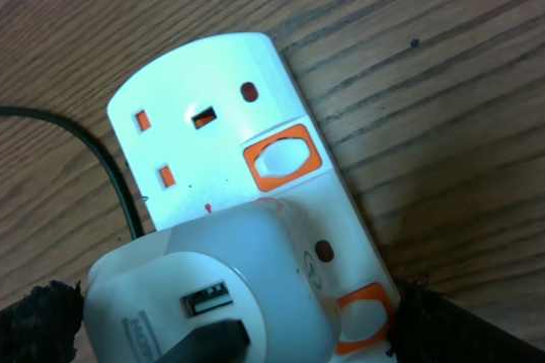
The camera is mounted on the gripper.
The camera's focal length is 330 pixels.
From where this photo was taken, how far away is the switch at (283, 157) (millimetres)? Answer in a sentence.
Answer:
I'd estimate 103 mm.
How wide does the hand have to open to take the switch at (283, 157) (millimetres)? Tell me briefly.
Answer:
Around 11 mm across.
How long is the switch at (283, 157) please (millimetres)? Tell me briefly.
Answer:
Somewhere around 17 mm.
